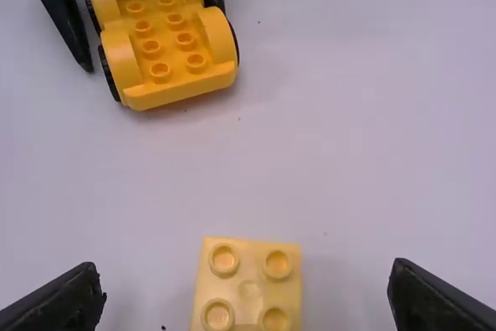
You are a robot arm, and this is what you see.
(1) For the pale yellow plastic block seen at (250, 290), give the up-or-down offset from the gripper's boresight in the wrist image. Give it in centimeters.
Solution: Down by 0.5 cm
